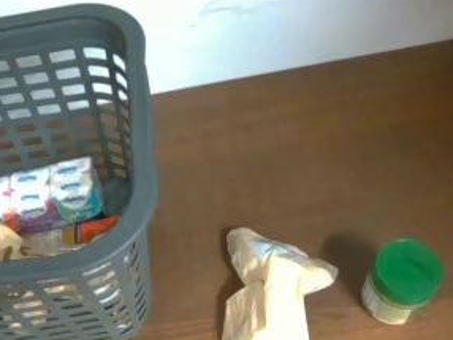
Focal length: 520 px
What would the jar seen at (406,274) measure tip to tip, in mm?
The overall length of the jar seen at (406,274) works out to 97 millimetres.
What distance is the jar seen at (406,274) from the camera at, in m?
The jar seen at (406,274) appears at a camera distance of 0.524 metres.
